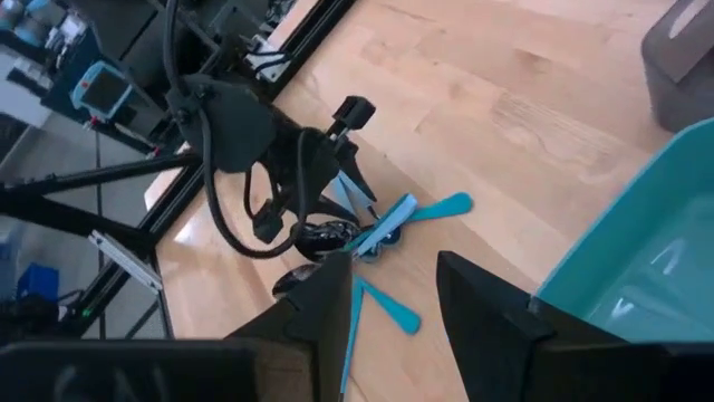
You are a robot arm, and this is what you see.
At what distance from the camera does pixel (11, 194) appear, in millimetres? 525 mm
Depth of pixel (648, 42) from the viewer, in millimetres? 244 mm
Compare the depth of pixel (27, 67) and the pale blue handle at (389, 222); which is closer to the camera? the pale blue handle at (389, 222)
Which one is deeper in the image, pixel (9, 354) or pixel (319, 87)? pixel (319, 87)
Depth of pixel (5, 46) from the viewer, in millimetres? 2006 mm
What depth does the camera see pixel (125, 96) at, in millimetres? 2260 mm
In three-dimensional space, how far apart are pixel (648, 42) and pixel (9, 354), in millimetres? 336 mm
